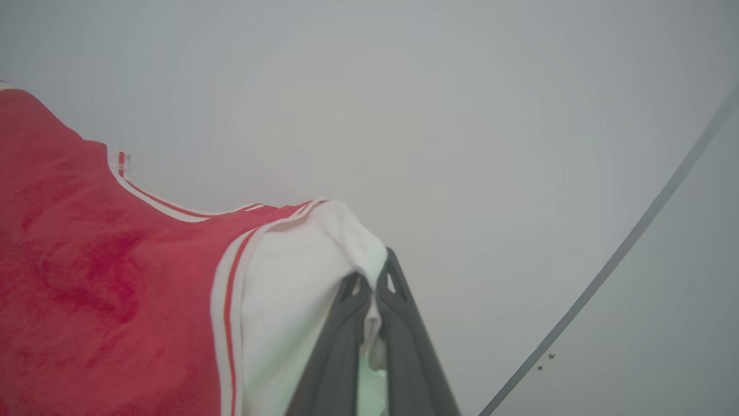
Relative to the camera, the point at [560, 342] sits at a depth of 46.4 cm.
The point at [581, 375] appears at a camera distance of 48.2 cm.
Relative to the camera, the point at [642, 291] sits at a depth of 40.2 cm.
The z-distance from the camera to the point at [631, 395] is 48.1 cm.
